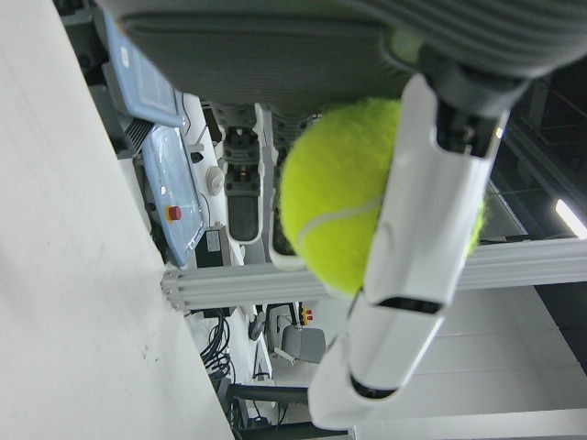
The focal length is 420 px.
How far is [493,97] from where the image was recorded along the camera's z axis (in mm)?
69

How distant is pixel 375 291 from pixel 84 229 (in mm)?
445

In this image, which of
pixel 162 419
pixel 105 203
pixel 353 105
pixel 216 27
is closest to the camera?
pixel 216 27

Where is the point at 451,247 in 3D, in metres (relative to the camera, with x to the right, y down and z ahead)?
(0.030, 0.006, 0.082)

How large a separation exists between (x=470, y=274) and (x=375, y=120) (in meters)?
0.57

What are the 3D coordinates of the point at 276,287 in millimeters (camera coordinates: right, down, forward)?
(-27, 101, 621)

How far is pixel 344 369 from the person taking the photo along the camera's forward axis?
101 mm

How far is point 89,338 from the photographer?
44.8cm

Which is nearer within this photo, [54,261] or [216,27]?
[216,27]

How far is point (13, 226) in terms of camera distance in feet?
1.18

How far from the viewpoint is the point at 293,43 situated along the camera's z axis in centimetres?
8.1

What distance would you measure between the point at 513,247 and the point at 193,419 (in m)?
0.58

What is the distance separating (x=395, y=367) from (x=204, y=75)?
76 millimetres

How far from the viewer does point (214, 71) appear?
89 millimetres

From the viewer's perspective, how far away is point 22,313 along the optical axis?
0.36 meters

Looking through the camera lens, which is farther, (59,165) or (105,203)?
(105,203)

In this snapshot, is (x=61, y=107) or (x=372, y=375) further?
(x=61, y=107)

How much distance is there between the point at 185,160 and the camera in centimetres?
95.4

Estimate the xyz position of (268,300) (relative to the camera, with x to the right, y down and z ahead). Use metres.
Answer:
(-0.039, 0.121, 0.627)

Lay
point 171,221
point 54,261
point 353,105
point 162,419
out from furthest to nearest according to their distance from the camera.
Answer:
point 171,221 → point 162,419 → point 54,261 → point 353,105

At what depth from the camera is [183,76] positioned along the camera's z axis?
0.09 meters

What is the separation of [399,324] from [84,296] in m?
0.44
